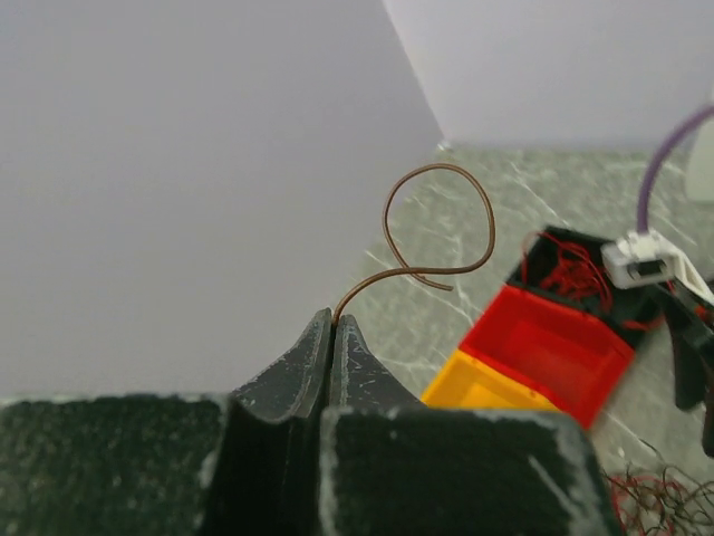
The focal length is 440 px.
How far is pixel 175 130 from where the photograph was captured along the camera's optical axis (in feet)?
2.138

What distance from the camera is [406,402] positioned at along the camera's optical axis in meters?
0.078

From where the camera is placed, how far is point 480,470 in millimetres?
31

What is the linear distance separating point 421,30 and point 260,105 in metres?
0.382

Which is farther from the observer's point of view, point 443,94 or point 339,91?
point 443,94

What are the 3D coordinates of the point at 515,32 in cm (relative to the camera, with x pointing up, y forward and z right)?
(42.1, 76.5, 28.4)

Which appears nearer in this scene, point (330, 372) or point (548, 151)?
point (330, 372)

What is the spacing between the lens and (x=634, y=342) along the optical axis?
54.4 cm

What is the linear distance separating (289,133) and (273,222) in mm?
162

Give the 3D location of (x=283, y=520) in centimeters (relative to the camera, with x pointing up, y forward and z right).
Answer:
(-3.5, 6.1, -1.0)

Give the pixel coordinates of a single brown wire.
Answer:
(440,219)

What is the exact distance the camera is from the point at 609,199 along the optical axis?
735 millimetres

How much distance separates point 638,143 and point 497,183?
10.16 inches

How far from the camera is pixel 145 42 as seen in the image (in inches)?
23.63

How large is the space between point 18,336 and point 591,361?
76.5cm

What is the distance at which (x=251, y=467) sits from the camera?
0.045m

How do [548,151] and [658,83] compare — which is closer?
[658,83]

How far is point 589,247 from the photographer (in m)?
0.627
